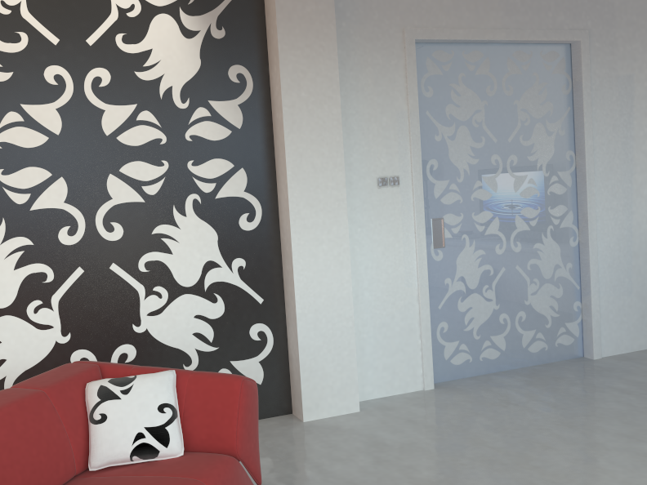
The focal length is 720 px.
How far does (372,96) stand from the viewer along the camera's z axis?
4.96m

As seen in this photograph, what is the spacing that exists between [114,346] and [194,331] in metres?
0.50

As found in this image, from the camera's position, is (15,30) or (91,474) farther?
(15,30)

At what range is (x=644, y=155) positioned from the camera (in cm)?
592

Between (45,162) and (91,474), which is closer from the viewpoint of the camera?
(91,474)

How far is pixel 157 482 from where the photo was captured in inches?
111

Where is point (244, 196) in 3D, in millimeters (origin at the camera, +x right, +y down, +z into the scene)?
(-508, -297, 4639)

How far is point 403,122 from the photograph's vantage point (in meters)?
5.06

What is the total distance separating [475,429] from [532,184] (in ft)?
6.94

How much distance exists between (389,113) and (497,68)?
1035 millimetres

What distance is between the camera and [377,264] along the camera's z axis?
5035 mm

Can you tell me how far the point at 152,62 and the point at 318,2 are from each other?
43.7 inches

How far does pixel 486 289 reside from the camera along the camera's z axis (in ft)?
18.1

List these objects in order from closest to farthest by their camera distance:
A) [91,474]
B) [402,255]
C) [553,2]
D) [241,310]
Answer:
[91,474]
[241,310]
[402,255]
[553,2]

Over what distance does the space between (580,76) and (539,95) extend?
0.36 meters

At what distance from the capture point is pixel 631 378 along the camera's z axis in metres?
5.23

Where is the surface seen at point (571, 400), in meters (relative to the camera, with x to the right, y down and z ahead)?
(1.61, 1.03, 4.81)

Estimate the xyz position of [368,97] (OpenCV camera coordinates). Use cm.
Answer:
(30, -99, 494)

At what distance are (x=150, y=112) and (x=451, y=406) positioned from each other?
2702mm

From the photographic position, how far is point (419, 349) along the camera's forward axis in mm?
5197

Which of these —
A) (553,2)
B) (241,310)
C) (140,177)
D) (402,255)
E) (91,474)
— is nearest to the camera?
(91,474)

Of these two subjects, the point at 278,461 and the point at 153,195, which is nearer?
the point at 278,461

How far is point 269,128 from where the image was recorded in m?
4.68
